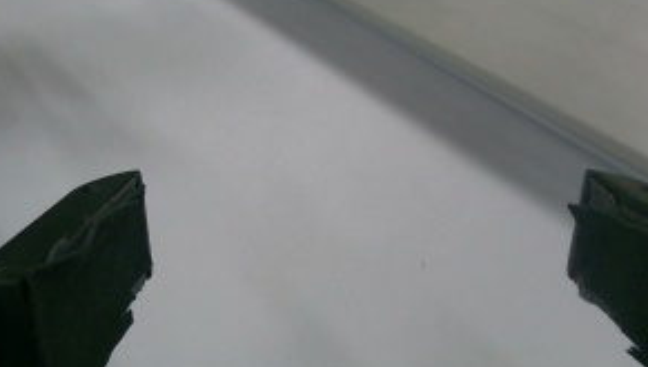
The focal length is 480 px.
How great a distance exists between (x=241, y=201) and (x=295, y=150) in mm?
40

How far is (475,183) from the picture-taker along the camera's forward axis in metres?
0.228

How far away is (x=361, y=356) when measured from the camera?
187 mm

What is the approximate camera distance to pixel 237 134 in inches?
10.36

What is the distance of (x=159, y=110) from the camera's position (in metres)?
0.278

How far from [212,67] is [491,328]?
0.215 meters

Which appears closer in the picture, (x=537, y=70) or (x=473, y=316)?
(x=473, y=316)

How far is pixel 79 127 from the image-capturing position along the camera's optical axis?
0.897 ft

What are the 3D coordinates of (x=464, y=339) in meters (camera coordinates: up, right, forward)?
(-0.059, 0.054, 0.187)

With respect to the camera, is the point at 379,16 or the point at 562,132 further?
the point at 379,16

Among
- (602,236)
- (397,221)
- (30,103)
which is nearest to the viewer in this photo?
(602,236)

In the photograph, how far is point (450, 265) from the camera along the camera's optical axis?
0.205m

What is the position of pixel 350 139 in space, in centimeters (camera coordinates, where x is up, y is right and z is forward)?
(2.4, 1.4, 25.3)

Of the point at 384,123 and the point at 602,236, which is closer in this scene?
the point at 602,236

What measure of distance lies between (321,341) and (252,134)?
0.120 metres

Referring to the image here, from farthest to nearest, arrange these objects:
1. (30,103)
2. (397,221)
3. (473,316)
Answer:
(30,103) → (397,221) → (473,316)

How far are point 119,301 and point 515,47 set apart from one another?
25.0cm

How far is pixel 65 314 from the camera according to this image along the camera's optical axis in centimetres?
6.6

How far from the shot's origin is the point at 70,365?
0.221ft

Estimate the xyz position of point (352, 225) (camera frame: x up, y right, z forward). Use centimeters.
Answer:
(-1.9, 1.3, 22.1)

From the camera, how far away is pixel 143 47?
313 mm

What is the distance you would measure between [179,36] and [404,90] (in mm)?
157

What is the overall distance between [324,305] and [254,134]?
10.6cm
